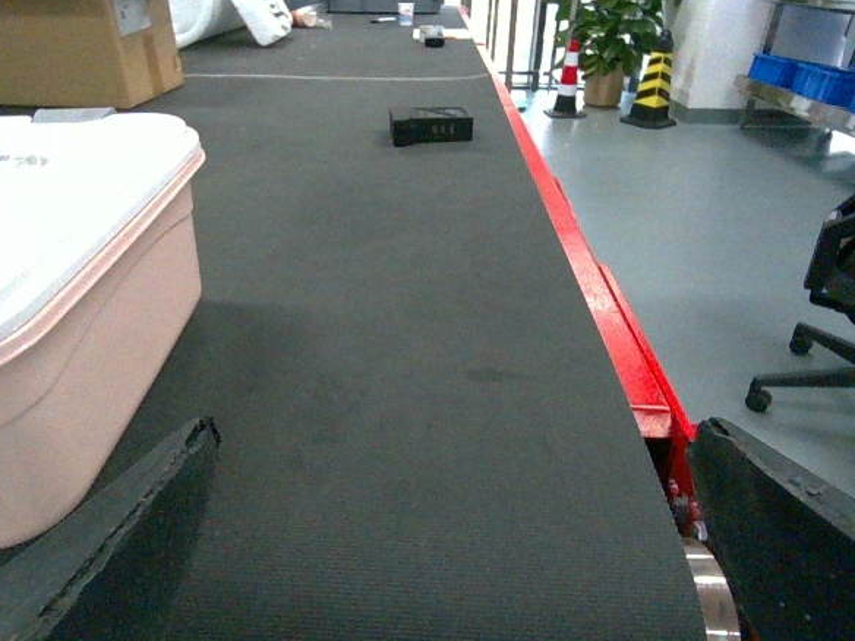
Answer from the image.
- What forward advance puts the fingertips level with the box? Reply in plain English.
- 17.7 centimetres more.
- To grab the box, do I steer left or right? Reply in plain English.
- Hmm, left.
